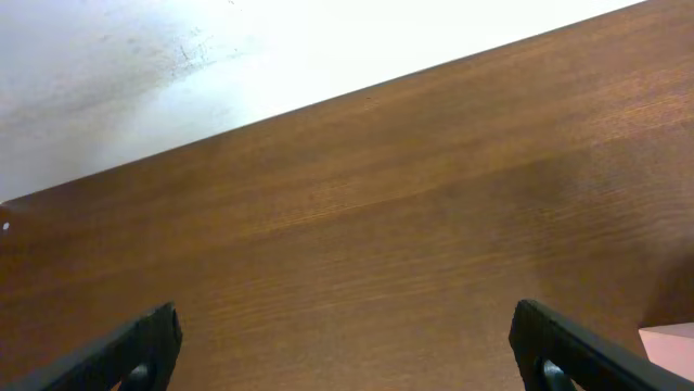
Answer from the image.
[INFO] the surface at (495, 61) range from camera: 42 cm
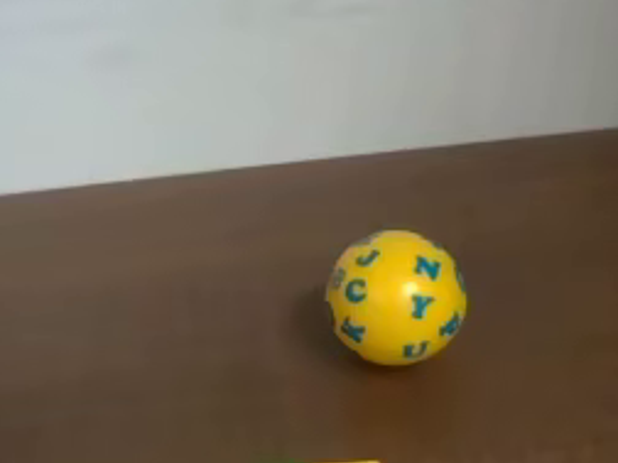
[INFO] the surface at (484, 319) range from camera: 43 cm
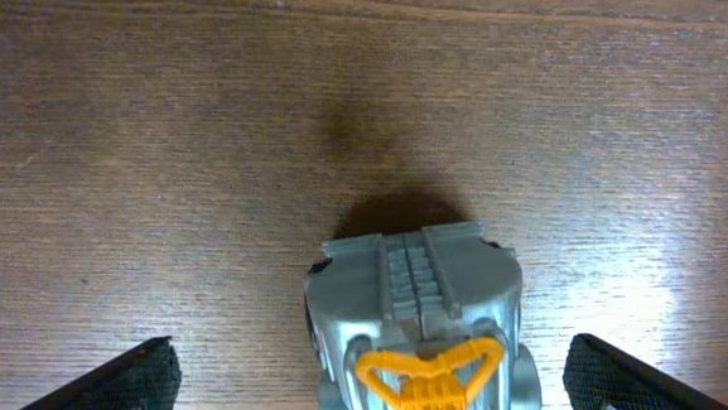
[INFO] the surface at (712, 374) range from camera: 16 cm
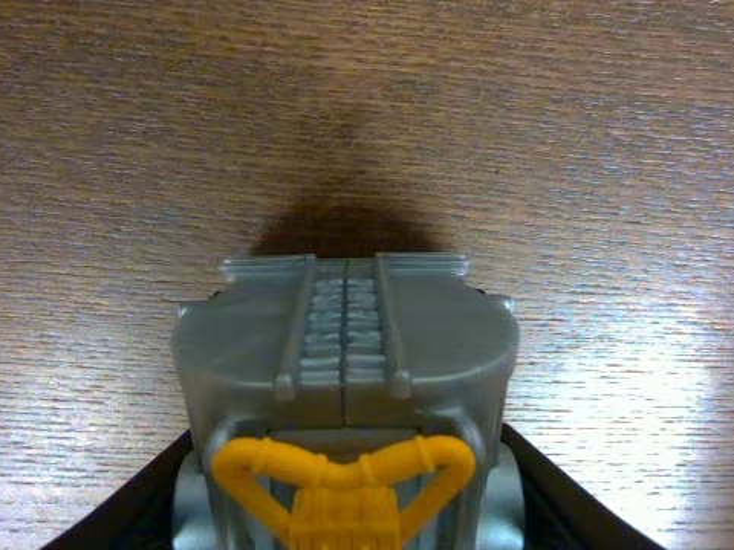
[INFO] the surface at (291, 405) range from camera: 7 cm
